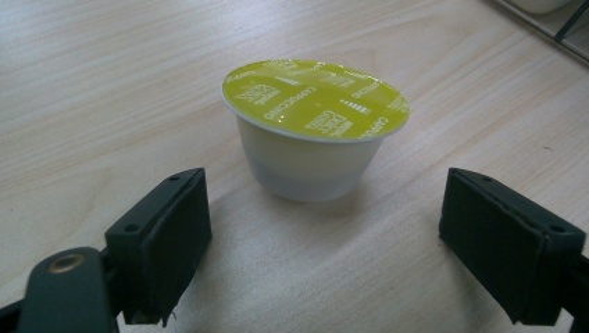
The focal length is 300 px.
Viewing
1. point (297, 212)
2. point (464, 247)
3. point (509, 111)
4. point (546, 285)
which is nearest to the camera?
point (546, 285)

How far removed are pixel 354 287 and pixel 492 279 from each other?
0.127ft

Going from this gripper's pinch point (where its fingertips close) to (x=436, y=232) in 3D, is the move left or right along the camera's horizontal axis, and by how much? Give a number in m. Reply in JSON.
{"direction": "right", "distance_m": 0.039}

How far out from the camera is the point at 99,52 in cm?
14.7

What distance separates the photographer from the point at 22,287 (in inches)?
3.63

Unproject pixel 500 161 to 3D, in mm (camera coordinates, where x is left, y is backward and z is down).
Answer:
(-80, -117, -2)

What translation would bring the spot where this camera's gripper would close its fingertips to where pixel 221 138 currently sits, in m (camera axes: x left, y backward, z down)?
(0.039, -0.009, -0.019)

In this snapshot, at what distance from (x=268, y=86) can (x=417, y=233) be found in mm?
70

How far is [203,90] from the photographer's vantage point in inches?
5.30

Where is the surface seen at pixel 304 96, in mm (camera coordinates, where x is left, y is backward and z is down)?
(-3, -84, -20)

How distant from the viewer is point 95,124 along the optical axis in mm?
126

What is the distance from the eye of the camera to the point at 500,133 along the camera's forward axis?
0.403 feet

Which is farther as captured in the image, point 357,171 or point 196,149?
point 196,149

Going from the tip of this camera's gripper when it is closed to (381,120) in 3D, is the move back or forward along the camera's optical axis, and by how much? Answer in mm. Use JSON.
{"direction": "back", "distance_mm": 33}

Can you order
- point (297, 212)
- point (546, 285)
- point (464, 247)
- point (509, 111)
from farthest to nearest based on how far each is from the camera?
1. point (509, 111)
2. point (297, 212)
3. point (464, 247)
4. point (546, 285)

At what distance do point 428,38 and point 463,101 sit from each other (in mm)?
42

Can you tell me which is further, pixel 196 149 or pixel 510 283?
pixel 196 149

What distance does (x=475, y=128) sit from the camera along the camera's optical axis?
0.407 feet

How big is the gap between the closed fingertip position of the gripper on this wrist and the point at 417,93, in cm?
6.3

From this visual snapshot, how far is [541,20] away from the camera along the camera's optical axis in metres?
0.150

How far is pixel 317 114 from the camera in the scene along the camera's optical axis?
0.079 meters

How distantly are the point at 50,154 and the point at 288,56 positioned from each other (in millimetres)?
109

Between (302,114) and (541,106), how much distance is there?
0.117m

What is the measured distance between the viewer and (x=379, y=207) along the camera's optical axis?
0.108m

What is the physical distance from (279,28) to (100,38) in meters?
0.091

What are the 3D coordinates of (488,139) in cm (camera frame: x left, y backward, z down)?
(-7.9, -12.2, -1.1)

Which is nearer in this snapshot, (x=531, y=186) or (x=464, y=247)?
(x=464, y=247)
